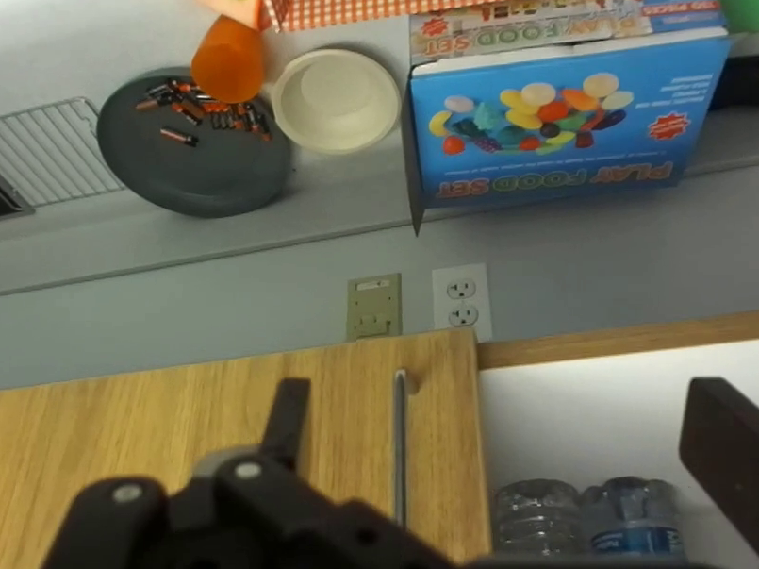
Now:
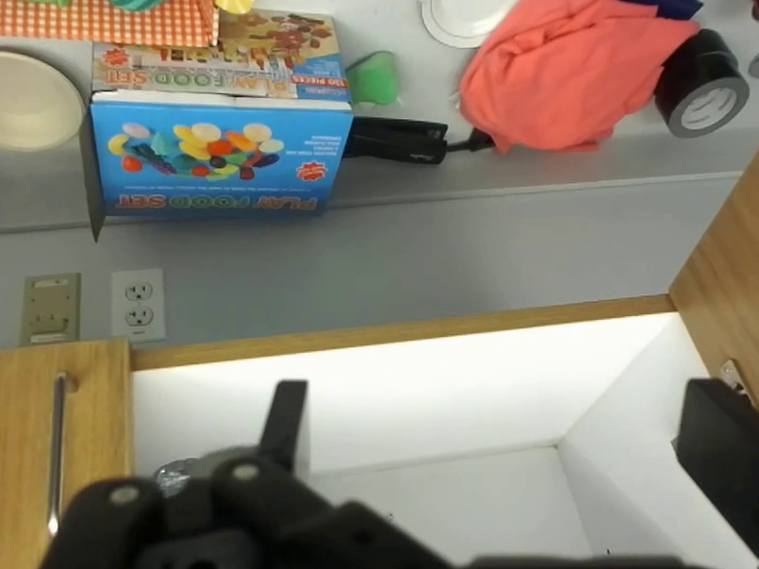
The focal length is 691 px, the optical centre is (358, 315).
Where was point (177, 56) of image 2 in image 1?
[501, 12]
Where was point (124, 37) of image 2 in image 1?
[443, 2]
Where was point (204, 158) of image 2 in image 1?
[534, 126]
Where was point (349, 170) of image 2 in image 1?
[714, 124]
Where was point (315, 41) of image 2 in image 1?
out of view
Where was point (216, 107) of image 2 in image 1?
[550, 60]
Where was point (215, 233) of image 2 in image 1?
[542, 219]
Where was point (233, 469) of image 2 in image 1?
on the gripper
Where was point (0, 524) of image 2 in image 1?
hidden
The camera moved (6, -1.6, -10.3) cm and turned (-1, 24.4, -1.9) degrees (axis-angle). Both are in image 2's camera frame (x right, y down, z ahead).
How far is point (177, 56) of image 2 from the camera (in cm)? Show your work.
Match in image 1: (501, 12)
Lens distortion: small
With the camera's turn undone = (501, 12) rotated by (1, -24.4, 1.9) degrees = (213, -3)
Parallax in y = -3 − 56 = -59 px
Pixels from centre = -3 − 315 = -318 px
Depth = (focal length × move down − pixels from centre × move ahead) ÷ parallax = (691 × (-1.6) − (-318) × (-10.3)) ÷ (-59) = (-1105.6 − 3275.4) ÷ (-59) = -4381 ÷ (-59) = 74.3 cm
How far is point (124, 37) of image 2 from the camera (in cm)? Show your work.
Match in image 1: (443, 2)
Lens distortion: small
With the camera's turn undone = (443, 2) rotated by (1, -24.4, 1.9) degrees = (153, -27)
Parallax in y = -27 − 37 = -64 px
Pixels from centre = -27 − 315 = -342 px
Depth = (focal length × move down − pixels from centre × move ahead) ÷ parallax = (691 × (-1.6) − (-342) × (-10.3)) ÷ (-64) = (-1105.6 − 3522.6) ÷ (-64) = -4628.2 ÷ (-64) = 72.3 cm
